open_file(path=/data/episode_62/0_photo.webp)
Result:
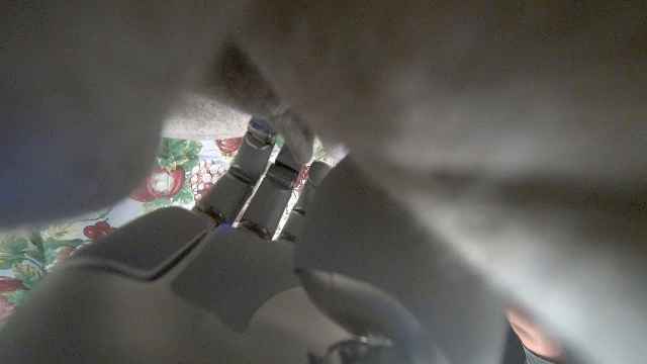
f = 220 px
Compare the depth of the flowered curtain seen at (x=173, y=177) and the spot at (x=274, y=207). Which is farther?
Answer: The flowered curtain seen at (x=173, y=177)
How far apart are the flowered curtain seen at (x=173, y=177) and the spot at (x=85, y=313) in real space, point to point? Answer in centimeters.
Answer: 40.6 cm
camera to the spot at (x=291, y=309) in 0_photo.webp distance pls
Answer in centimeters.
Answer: 5.3 cm
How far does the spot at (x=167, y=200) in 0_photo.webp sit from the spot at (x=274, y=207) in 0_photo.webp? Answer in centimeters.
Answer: 38.0 cm
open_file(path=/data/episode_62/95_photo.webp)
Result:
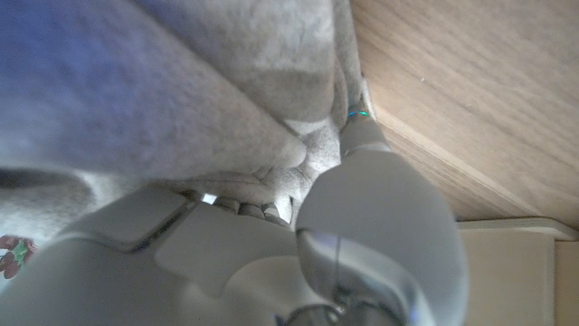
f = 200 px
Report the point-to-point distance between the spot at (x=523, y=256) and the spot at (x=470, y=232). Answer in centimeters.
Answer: 5.1 cm
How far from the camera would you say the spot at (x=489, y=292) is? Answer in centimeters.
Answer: 19.3 cm
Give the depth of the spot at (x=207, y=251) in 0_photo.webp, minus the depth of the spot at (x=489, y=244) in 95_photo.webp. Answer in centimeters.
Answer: -15.0 cm
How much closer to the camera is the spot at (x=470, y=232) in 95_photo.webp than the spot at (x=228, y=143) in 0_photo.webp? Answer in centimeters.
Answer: 22.6 cm
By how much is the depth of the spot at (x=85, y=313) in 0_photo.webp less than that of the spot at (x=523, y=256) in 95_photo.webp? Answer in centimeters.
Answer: 13.7 cm
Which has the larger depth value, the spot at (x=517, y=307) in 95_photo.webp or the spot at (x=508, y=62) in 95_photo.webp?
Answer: The spot at (x=517, y=307) in 95_photo.webp
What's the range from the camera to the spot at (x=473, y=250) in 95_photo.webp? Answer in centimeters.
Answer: 22.4 cm
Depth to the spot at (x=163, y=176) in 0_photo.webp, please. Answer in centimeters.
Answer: 37.8 cm
